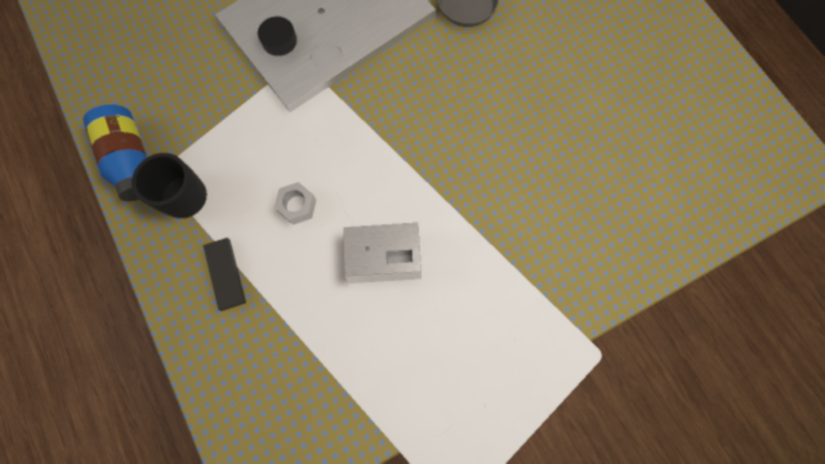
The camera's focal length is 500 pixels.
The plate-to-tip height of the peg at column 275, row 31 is 17 millimeters.
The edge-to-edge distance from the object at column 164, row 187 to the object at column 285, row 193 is 83 millimeters.
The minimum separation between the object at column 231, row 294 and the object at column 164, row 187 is 40 millimeters.
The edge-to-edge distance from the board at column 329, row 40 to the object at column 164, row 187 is 127 millimeters.
